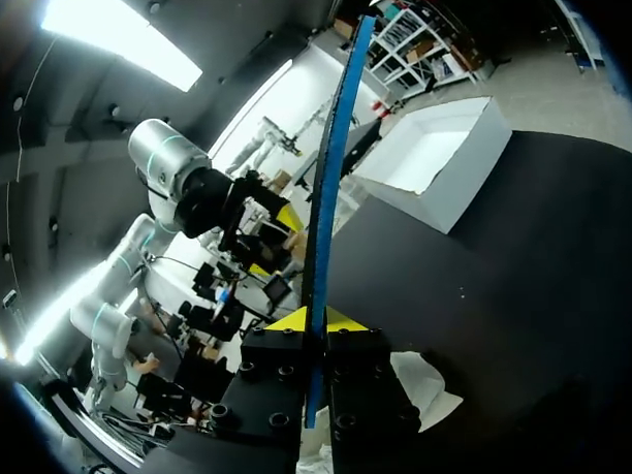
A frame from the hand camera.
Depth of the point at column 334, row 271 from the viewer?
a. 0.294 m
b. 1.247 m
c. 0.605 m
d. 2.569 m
c.

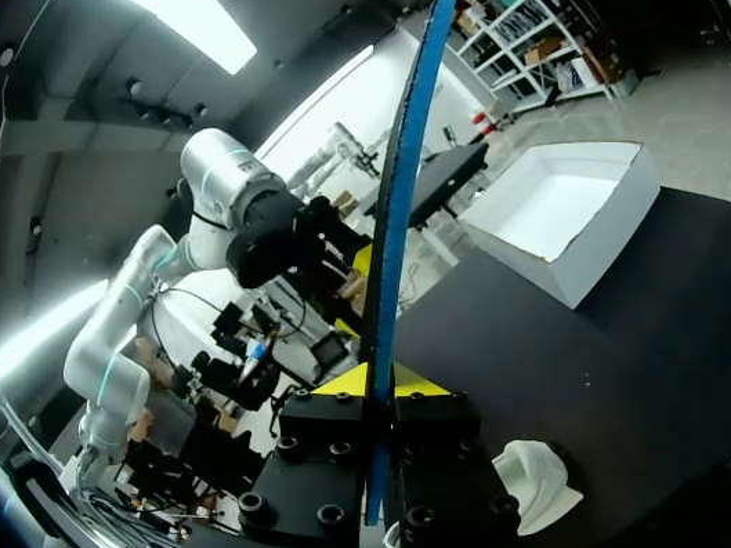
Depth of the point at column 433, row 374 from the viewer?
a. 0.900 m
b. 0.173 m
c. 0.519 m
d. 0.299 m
c.

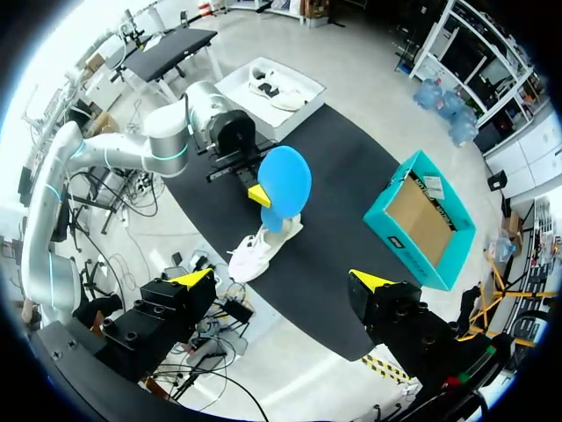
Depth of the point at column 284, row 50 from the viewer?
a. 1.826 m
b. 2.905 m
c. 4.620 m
a.

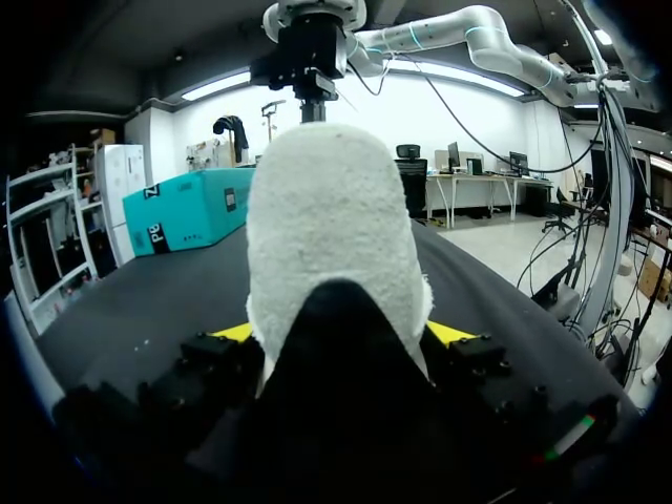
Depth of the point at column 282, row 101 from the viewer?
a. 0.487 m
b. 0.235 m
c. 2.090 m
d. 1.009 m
c.

